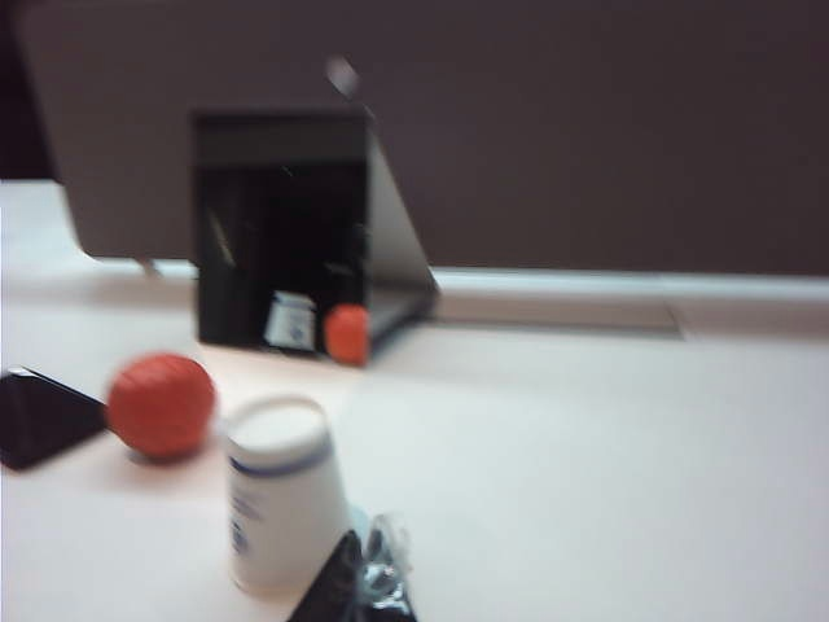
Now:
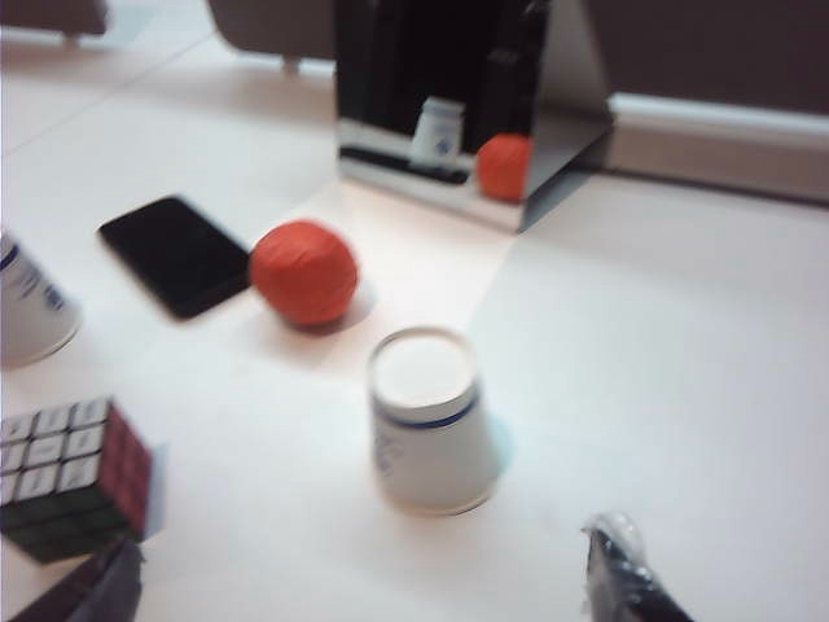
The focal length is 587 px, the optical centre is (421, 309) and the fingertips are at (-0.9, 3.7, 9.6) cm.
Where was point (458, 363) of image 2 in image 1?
[310, 418]
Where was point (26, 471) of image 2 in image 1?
out of view
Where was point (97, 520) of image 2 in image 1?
out of view
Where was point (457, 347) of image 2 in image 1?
[310, 409]
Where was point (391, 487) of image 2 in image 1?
[249, 573]
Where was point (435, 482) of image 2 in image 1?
[293, 549]
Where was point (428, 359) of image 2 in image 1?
[283, 419]
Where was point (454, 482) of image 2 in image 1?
[310, 548]
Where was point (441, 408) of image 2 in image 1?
[294, 450]
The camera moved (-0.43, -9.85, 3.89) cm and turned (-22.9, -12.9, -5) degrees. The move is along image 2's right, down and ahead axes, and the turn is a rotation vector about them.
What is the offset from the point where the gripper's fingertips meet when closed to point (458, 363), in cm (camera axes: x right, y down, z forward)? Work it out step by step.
Same point in image 1: (310, 418)
Lens distortion: small
With the camera's turn undone = (310, 418) rotated by (22.9, 12.9, 5) degrees = (446, 175)
Parallax in y = 175 − 363 = -188 px
Pixels from centre = 175 − 309 = -134 px
Depth = (focal length × move down − pixels from centre × move ahead) ÷ parallax = (587 × (-9.85) − (-134) × 3.89) ÷ (-188) = (-5781.95 − (-521.26)) ÷ (-188) = -5260.69 ÷ (-188) = 28.0 cm
Right of the camera = (x − centre x) × depth ÷ focal length = (458 − 421) × 28.0 ÷ 587 = 1.8 cm
Down from the camera = (y − centre y) × depth ÷ focal length = (363 − 309) × 28.0 ÷ 587 = 2.6 cm
From the fingertips = (right, down, depth) − fingertips = (1.8, 2.6, 28.0) − (-0.9, 3.7, 9.6) = (2.7, -1.1, 18.4) cm
Between the fingers? no
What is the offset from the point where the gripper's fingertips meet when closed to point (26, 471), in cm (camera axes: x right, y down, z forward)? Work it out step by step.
Same point in image 1: out of view, so can't triangulate
Depth by eye ≈ 28.8 cm
Right of the camera = (x − centre x) × depth ÷ focal length = (26 − 421) × 28.8 ÷ 587 = -19.4 cm
Down from the camera = (y − centre y) × depth ÷ focal length = (471 − 309) × 28.8 ÷ 587 = 7.9 cm
From the fingertips = (right, down, depth) − fingertips = (-19.4, 7.9, 28.8) − (-0.9, 3.7, 9.6) = (-18.5, 4.2, 19.2) cm
Between the fingers? no
